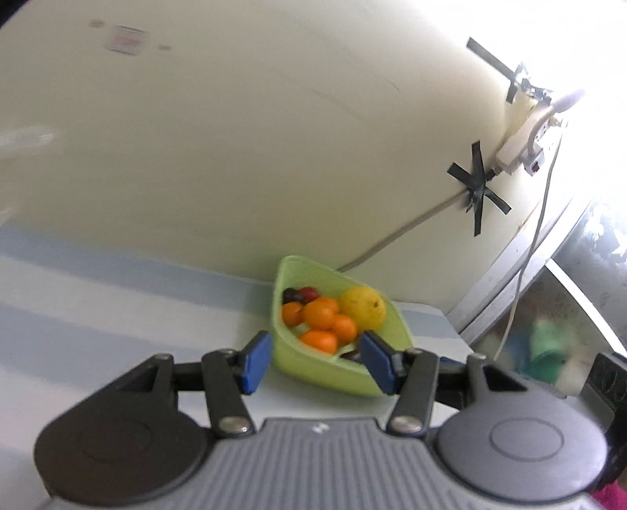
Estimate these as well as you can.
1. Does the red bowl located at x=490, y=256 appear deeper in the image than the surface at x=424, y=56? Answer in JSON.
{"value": null}
2. Tell me how far into the scene the light green bowl sits, measured from the camera. Report lengths in inches. Answer in JSON.
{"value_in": 9.8}
3. Along the viewing direction, how far away is the surface at x=243, y=50, in inches? Answer in JSON.
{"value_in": 7.8}
